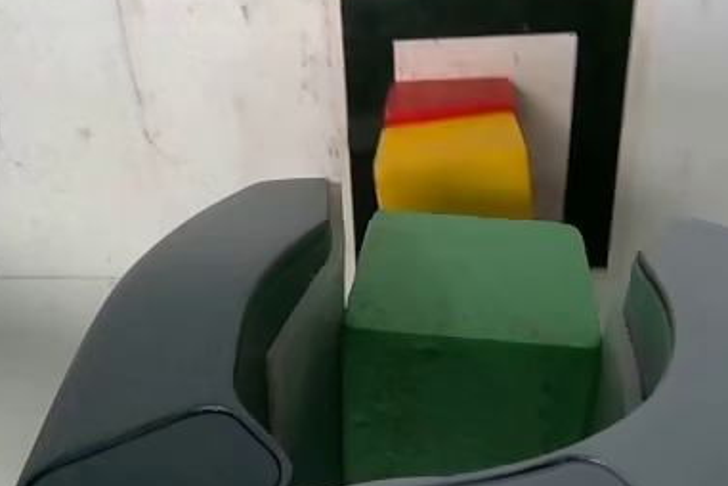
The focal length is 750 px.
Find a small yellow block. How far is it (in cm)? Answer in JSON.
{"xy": [463, 165], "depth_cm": 21.1}
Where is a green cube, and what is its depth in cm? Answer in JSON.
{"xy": [428, 375], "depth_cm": 11.1}
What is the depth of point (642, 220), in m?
0.278
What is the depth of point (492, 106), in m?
0.236
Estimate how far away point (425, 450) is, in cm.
11.6
